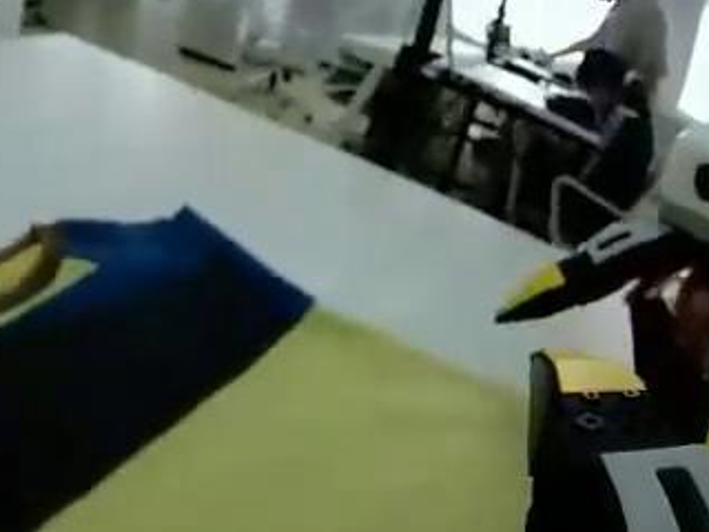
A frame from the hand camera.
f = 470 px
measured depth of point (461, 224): 21.4 inches
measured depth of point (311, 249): 16.2 inches
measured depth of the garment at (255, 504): 8.2 inches
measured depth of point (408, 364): 12.9 inches
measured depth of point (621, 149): 54.2 inches
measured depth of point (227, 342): 11.4 inches
